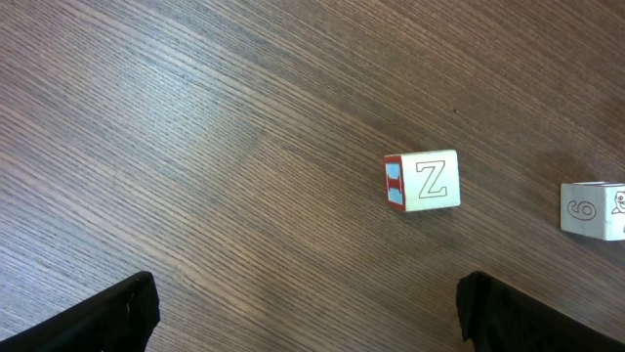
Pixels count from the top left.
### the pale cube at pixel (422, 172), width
0.037 meters.

